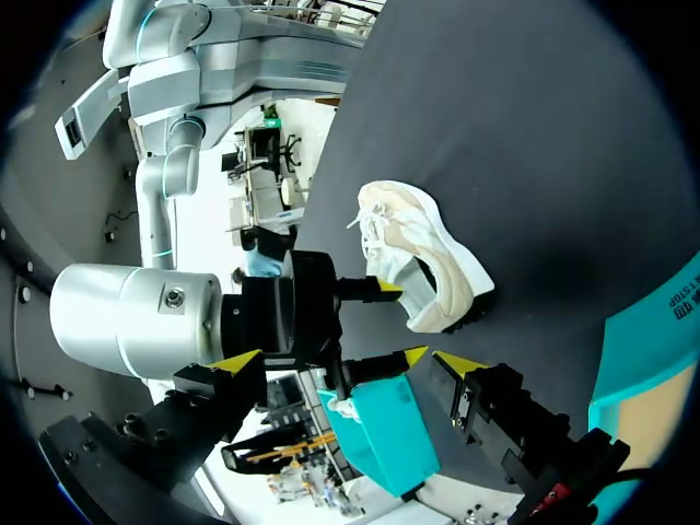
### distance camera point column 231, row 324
Seen from the camera, point column 231, row 324 lies at a depth of 0.15 m.

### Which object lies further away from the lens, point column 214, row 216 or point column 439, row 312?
Between point column 214, row 216 and point column 439, row 312, the object deeper in the scene is point column 214, row 216.

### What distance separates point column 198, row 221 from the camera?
Judging by eye, point column 198, row 221 is 3.35 m from the camera.

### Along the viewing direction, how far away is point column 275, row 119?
The distance from the camera to point column 275, row 119 is 3.88 m.

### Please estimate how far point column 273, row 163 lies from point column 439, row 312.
distance from point column 273, row 163 to point column 439, row 312 is roughly 4.26 m

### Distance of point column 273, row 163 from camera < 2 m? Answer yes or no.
No.

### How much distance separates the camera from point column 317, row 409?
Judging by eye, point column 317, row 409 is 2.75 m from the camera.

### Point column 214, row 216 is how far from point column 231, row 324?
Point column 231, row 324 and point column 214, row 216 are 4.15 m apart.

